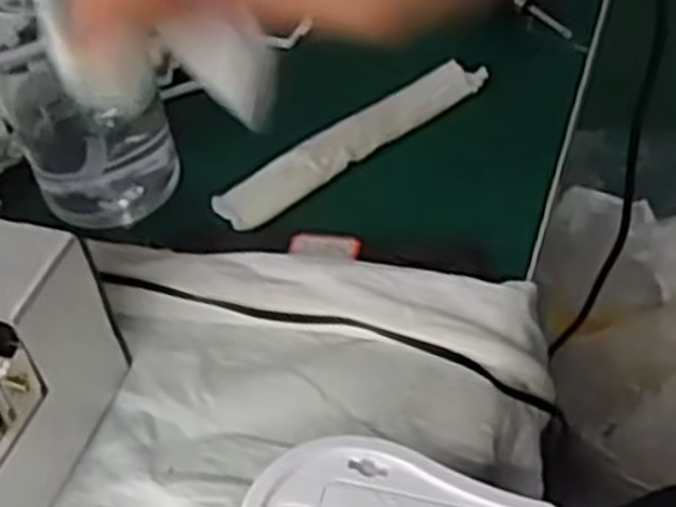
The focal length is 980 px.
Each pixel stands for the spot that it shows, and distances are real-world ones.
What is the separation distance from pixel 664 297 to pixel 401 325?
54.6 cm

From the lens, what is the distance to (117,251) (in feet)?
1.322

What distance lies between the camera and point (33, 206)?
44.7cm

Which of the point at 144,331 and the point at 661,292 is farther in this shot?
the point at 661,292

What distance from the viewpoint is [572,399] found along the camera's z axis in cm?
90.5

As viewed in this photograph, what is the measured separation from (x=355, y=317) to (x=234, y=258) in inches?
2.36

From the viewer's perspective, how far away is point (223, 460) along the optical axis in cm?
34.7

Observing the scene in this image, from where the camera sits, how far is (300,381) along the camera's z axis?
36.4 centimetres

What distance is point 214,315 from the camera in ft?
1.248

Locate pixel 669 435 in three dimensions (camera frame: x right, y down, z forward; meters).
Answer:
(0.316, 0.173, 0.933)

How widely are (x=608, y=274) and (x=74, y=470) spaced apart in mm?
584

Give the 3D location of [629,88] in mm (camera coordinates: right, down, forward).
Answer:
(272, -154, 912)

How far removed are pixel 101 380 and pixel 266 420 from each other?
0.066 meters

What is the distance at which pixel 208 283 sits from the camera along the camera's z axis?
0.386 meters

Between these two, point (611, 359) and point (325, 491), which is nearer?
point (325, 491)

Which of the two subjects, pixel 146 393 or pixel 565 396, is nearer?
pixel 146 393

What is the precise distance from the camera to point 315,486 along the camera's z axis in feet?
0.933

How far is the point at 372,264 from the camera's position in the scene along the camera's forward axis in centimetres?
38.5

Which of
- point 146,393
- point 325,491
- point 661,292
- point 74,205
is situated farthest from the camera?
point 661,292

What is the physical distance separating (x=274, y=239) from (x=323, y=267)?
0.092ft

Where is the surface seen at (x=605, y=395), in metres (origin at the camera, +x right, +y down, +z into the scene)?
(0.247, 0.131, 0.903)

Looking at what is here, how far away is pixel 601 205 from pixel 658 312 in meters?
0.148

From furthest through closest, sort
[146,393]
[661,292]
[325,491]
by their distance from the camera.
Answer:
[661,292] > [146,393] > [325,491]
